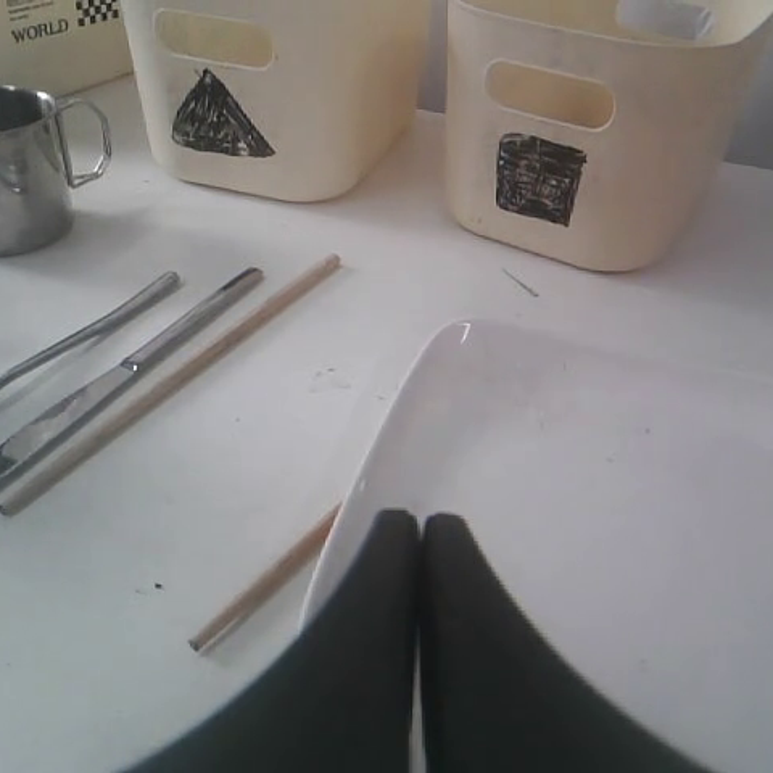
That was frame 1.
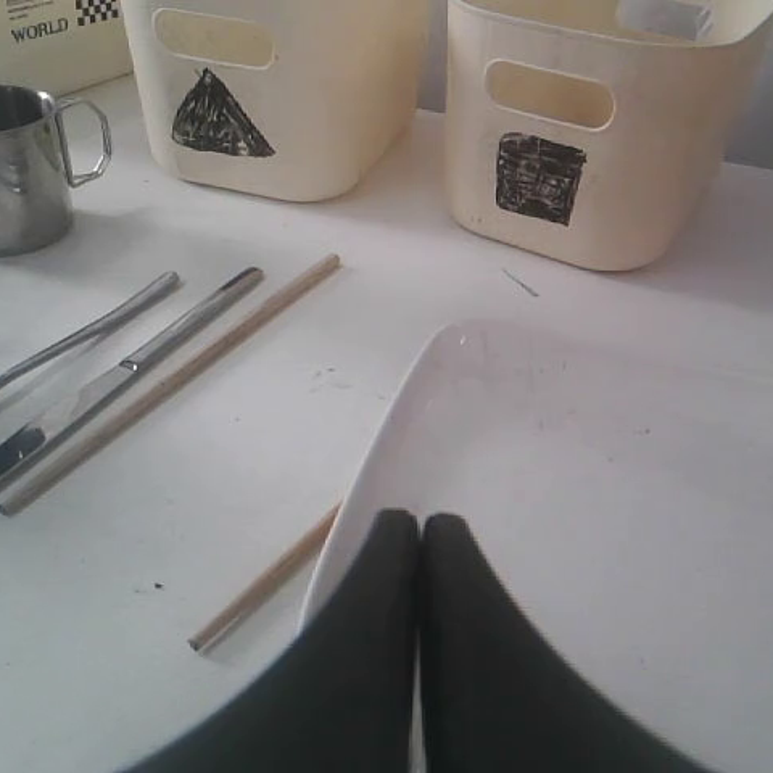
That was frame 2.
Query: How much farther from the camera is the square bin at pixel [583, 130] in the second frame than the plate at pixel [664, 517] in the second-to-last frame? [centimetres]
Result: 11.5 cm
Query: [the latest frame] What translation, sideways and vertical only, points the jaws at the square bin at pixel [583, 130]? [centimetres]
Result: right 10.0 cm, up 2.9 cm
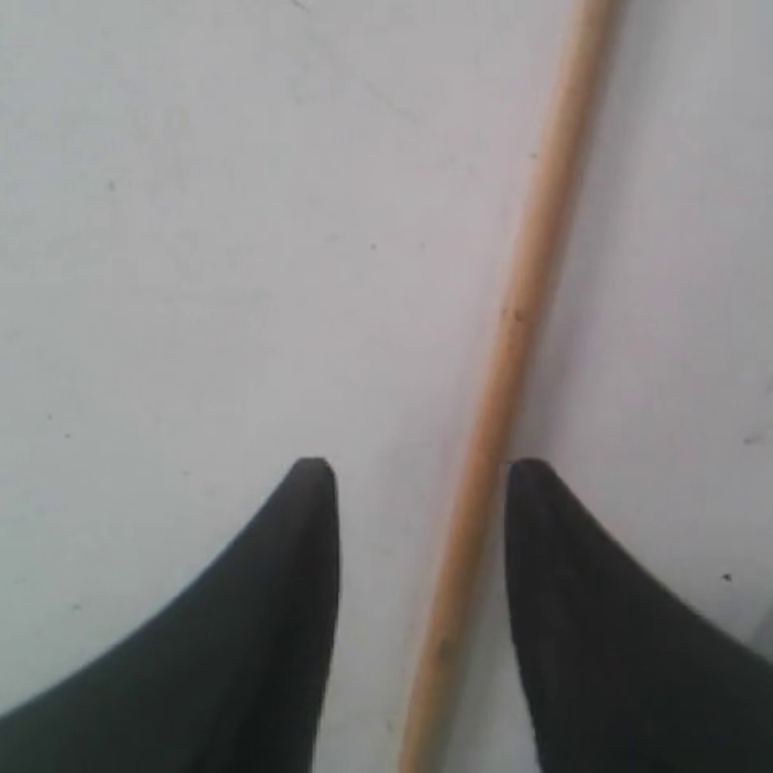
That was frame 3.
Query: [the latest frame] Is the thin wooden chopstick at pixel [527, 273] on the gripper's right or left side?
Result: right
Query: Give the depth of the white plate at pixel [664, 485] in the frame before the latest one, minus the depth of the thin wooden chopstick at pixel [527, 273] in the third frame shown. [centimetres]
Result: 21.5 cm
